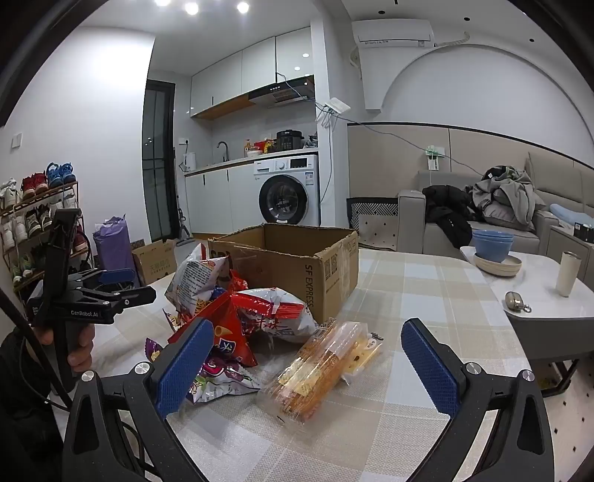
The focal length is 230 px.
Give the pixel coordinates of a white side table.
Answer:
(549, 297)

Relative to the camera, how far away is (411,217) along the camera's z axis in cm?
158.7

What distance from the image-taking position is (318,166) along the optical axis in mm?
2220

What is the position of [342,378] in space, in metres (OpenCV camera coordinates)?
(0.038, 0.136, 0.228)

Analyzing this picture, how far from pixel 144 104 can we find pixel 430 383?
3.76m

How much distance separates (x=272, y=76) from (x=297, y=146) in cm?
103.5

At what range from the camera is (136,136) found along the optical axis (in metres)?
1.51

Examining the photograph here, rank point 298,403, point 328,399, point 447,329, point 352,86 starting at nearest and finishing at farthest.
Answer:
point 298,403, point 328,399, point 447,329, point 352,86

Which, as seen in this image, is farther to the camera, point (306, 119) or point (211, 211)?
point (211, 211)

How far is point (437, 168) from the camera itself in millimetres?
2102

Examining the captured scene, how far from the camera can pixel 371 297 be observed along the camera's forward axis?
40.3 cm

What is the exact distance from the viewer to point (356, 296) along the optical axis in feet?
1.36

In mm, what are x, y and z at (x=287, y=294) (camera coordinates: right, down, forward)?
(-24, 41, 253)

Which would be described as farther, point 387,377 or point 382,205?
point 382,205

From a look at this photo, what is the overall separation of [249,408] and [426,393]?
19.0cm

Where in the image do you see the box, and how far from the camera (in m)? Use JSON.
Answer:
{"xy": [289, 260], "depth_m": 0.292}

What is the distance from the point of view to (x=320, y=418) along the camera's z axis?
0.18 metres

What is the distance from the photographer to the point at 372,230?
2631mm

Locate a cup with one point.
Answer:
(568, 273)

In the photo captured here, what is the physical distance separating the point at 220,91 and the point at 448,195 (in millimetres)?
3196
